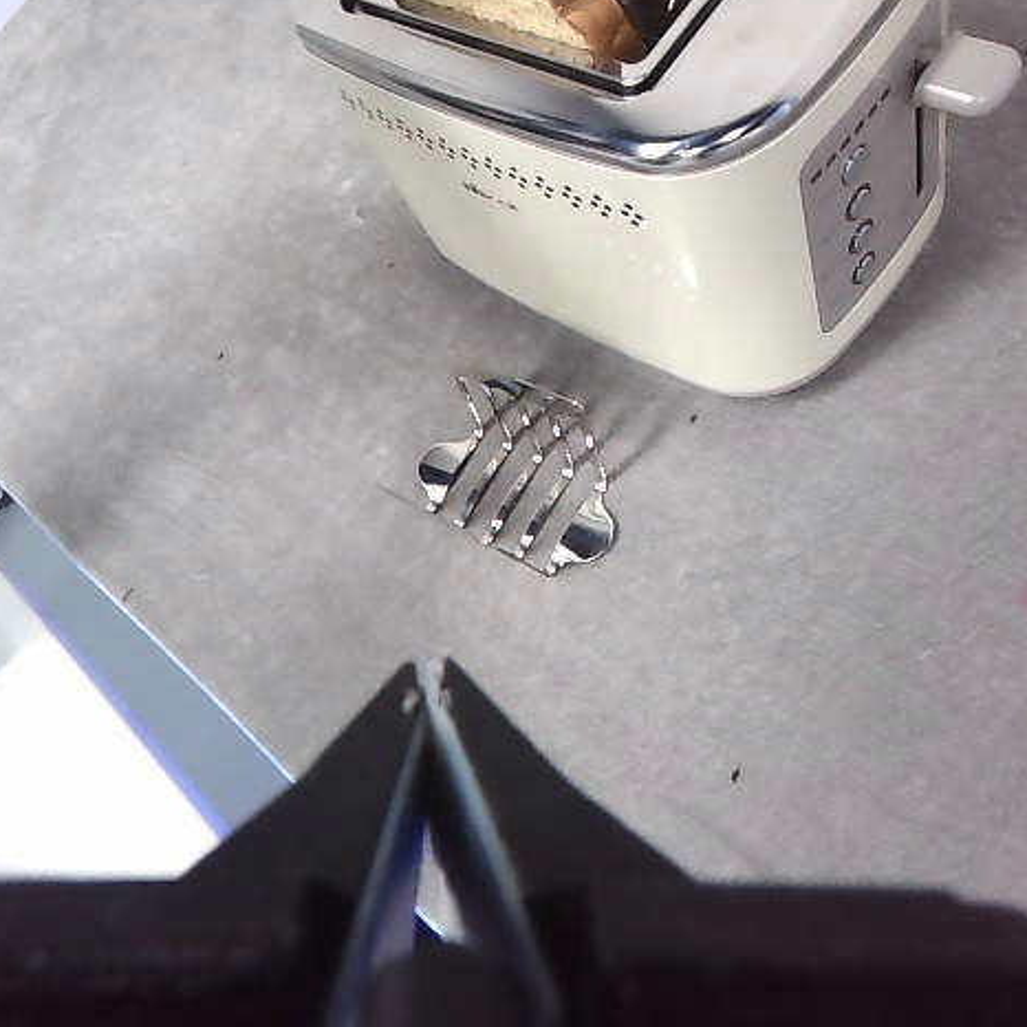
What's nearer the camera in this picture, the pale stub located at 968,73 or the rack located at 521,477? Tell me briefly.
It's the pale stub.
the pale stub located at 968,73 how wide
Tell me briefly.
Roughly 2.8 cm.
